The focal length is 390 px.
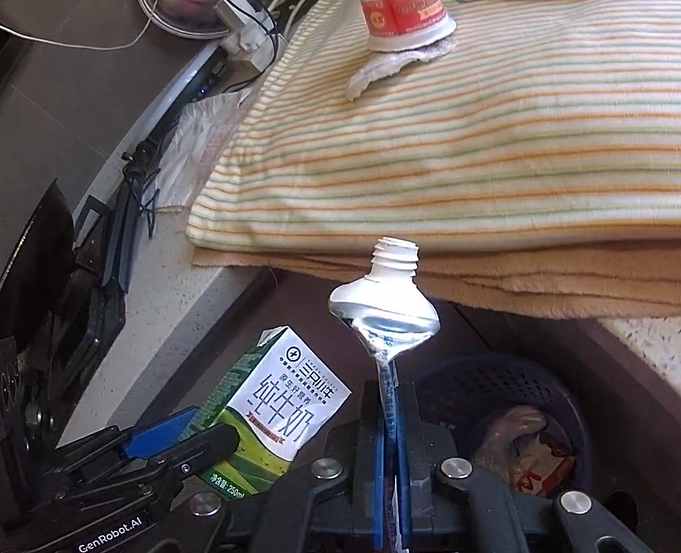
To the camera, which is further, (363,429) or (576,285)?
(576,285)

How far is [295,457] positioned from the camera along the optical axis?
22.0 centimetres

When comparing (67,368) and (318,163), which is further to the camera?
(67,368)

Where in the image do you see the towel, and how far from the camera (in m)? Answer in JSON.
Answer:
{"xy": [568, 122], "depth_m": 0.143}

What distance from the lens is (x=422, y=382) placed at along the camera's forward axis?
17.09 inches

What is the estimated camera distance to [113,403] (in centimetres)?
32.3

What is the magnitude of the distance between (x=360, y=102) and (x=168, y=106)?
1.142 ft

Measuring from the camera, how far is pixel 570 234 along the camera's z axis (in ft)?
0.438

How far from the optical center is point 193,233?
30.4 centimetres

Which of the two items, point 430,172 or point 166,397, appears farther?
point 166,397

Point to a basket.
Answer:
(495, 377)

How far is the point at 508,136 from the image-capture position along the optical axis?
0.166 metres

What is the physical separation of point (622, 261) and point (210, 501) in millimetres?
159

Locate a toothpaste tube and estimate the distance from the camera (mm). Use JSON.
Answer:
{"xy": [387, 349], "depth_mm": 103}

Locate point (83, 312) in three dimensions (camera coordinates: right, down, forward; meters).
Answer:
(-0.307, 0.040, 0.388)

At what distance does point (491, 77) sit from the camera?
7.57 inches

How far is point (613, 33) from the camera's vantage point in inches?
5.88

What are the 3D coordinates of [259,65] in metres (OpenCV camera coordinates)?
(-0.111, -0.273, 0.445)

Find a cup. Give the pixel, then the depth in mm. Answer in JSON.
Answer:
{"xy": [402, 11], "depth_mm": 223}

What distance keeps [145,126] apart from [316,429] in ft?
1.614

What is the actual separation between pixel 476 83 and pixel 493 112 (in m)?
0.035
